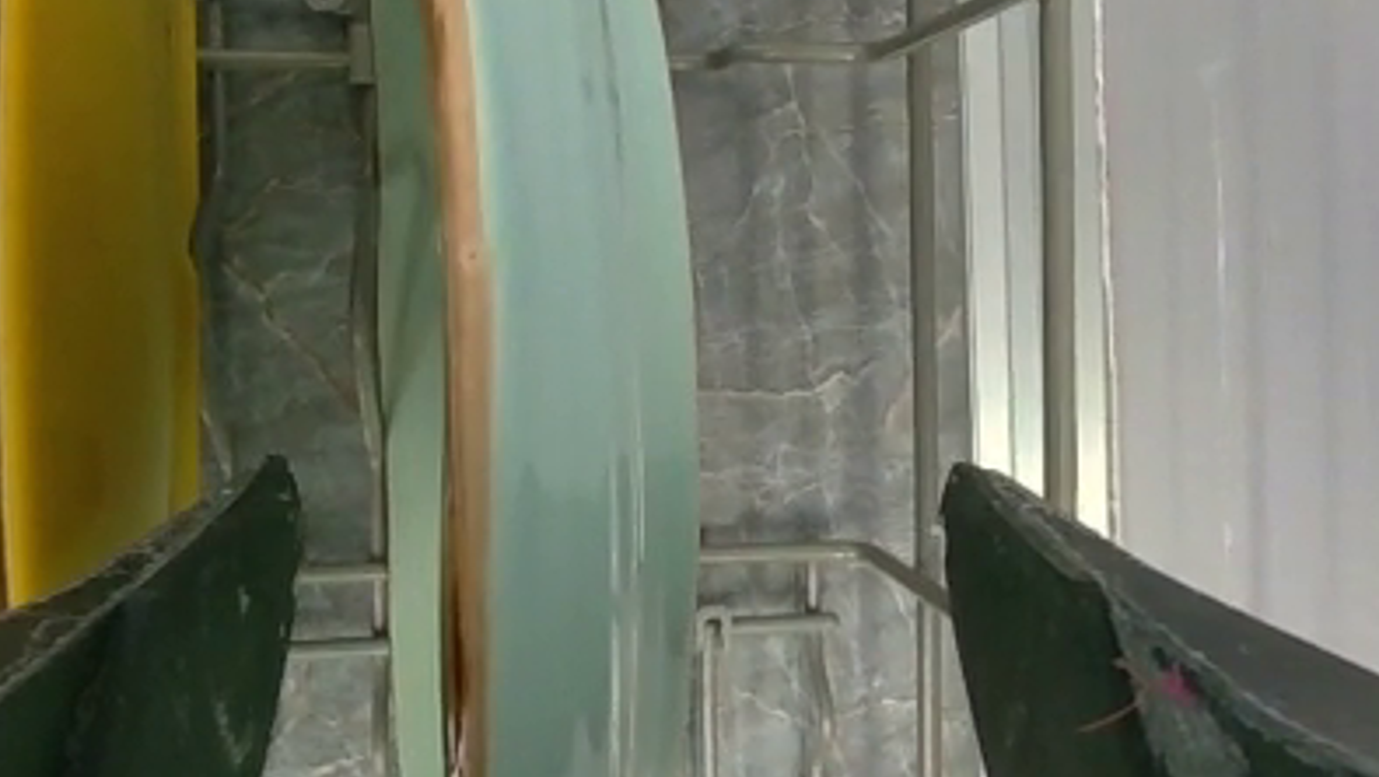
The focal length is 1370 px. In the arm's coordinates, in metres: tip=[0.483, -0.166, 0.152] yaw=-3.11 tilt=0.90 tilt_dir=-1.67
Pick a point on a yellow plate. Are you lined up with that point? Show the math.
Yellow plate: pixel (96, 141)
Spot straight below the gripper: (517, 434)
Gap right in the image ≈ -0.054 m
Gap up in the image ≈ 0.039 m
Image right, in the arm's axes = (cos(yaw), sin(yaw)) = (cos(-3.11), sin(-3.11)) = (-1.000, -0.032)
Image up, in the arm's axes = (-sin(yaw), cos(yaw)) = (0.032, -1.000)
Move = gap right × image right + gap up × image up = -0.054 × (-1.000, -0.032) + 0.039 × (0.032, -1.000) = (0.055, -0.037) m
New position = tip + move = (0.483, -0.166) + (0.055, -0.037) = (0.538, -0.203) m
Distance to move = √(0.055² + (-0.037)²) = 0.066 m
Lined up (within 0.02 m)? 0.066 ≥ 0.02, so no
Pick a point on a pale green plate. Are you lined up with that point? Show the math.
Pale green plate: pixel (523, 355)
Spot straight below the gripper: (517, 434)
Gap right in the image ≈ -0.015 m
Gap up in the image ≈ 0.017 m
Image right, in the arm's axes = (cos(yaw), sin(yaw)) = (cos(-3.11), sin(-3.11)) = (-1.000, -0.032)
Image up, in the arm's axes = (-sin(yaw), cos(yaw)) = (0.032, -1.000)
Move = gap right × image right + gap up × image up = -0.015 × (-1.000, -0.032) + 0.017 × (0.032, -1.000) = (0.016, -0.017) m
New position = tip + move = (0.483, -0.166) + (0.016, -0.017) = (0.499, -0.183) m
Distance to move = √(0.016² + (-0.017)²) = 0.023 m
Lined up (within 0.02 m)? 0.023 ≥ 0.02, so no
